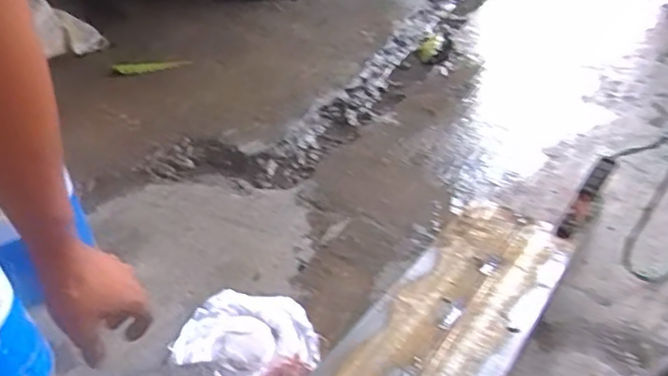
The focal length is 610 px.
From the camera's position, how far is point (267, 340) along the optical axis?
721 mm

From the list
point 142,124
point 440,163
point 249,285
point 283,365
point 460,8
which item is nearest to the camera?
point 283,365

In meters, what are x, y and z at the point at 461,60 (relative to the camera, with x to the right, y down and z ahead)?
(0.264, -0.262, 1.259)

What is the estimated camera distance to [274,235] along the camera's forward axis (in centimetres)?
88.3

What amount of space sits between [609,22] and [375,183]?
0.994 metres

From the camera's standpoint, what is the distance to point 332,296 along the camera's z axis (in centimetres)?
79.4

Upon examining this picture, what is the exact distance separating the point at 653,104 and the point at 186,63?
3.010ft

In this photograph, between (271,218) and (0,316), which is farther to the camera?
(271,218)

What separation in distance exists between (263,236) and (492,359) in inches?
15.57

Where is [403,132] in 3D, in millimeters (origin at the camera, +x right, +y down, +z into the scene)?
(121, -97, 1068)

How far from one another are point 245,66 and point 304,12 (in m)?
0.246

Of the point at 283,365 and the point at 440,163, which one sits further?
the point at 440,163

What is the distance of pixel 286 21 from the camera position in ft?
4.659

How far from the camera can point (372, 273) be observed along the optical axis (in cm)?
82.2

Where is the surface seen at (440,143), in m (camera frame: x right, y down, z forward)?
(0.181, -0.076, 1.040)

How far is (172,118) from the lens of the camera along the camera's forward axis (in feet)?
3.735

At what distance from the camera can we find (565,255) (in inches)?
29.67

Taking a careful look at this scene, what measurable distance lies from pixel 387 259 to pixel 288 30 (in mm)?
735

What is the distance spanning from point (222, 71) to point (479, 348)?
87.4 centimetres

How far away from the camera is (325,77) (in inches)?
47.80

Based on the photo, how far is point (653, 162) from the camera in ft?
3.079

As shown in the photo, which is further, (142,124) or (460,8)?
(460,8)

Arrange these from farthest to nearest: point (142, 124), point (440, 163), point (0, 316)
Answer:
point (142, 124)
point (440, 163)
point (0, 316)
